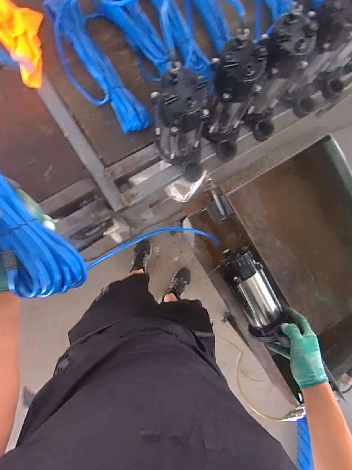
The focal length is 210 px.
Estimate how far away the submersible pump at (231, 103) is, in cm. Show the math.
Endpoints: (258, 41), (218, 158)
Physical span ~ 30.2 cm
Apparent span = sqrt((258 - 218)**2 + (158 - 41)**2) = 124 px
Depth = focal length * physical span / apparent span = 210 * 30.2 / 124 = 51.1 cm
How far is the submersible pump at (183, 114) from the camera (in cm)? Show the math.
Endpoints: (184, 66), (184, 178)
Physical span ~ 25.8 cm
Apparent span = 178 - 66 = 112 px
Depth = focal length * physical span / apparent span = 210 * 25.8 / 112 = 48.4 cm
